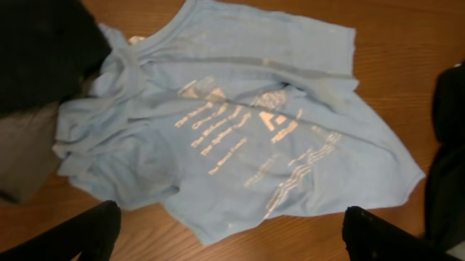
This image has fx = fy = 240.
How far forward, along the gripper's axis, is the light blue T-shirt @ (223, 127) from the tips of the jaws? Report lengths in millimetres. A rough figure will do. Number only.
Answer:
281
left or right of the jaws: the light blue T-shirt @ (223, 127)
Answer:
left
Looking down the gripper's axis, how far ahead of the tips is the black garment @ (54, 44)? Report lengths in millimetres. A rough figure will do. Number only.
Answer:
135
Do we move right or left to line up with the black garment @ (54, 44)?
Answer:
left
